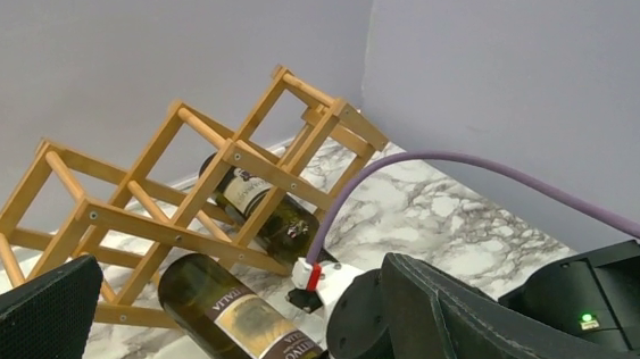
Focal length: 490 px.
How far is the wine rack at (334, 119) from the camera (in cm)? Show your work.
Real size ≈ 46.1 cm
Opposite edges: (3, 266), (384, 147)
Apparent size = sqrt((384 - 3)^2 + (266 - 147)^2) = 399 px
Distance from the camera = focal length * real size / apparent size = 490 * 46.1 / 399 = 56.6 cm
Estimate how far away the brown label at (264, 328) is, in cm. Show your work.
Real size ≈ 4.8 cm
Opposite edges: (245, 352), (279, 312)
Apparent size = sqrt((279 - 245)^2 + (352 - 312)^2) = 52 px
Distance from the camera = focal length * real size / apparent size = 490 * 4.8 / 52 = 45.2 cm
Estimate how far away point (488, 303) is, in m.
0.103
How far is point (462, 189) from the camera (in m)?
0.823
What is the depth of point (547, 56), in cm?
68.8
